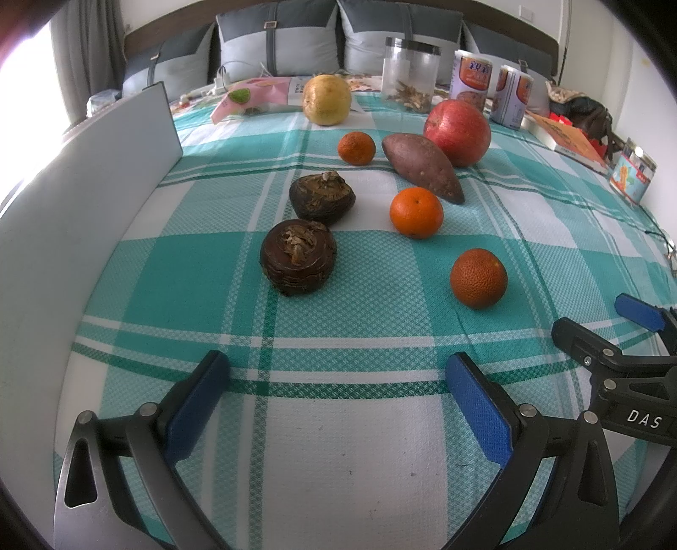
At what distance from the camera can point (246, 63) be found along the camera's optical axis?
2.536ft

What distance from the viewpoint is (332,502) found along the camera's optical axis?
0.07 meters

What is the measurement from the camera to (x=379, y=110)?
31.2cm

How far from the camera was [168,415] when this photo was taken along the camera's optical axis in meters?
0.06

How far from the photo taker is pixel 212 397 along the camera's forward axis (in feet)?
0.29

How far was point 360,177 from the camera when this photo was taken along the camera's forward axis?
0.20 m

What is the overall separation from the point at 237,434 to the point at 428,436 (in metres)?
0.08

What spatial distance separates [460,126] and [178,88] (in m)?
1.27

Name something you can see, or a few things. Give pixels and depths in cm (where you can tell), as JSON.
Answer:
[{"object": "sweet potato", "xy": [423, 167], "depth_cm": 17.3}, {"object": "yellow fruit", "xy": [326, 100], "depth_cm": 23.6}, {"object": "white board", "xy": [85, 190]}, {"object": "big red fruit", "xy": [457, 132], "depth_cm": 17.9}]

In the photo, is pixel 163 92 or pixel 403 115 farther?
pixel 403 115

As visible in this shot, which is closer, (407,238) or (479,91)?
(407,238)

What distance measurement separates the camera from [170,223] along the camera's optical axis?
0.560 feet

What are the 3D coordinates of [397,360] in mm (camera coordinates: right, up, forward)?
(28, -36, 111)

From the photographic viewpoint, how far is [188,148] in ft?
0.85

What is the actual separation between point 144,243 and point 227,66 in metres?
1.11

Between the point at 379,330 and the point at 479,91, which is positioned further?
the point at 479,91

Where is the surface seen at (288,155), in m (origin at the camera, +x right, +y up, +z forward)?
(-0.043, 0.116, 0.222)

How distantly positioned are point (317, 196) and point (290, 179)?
0.200ft
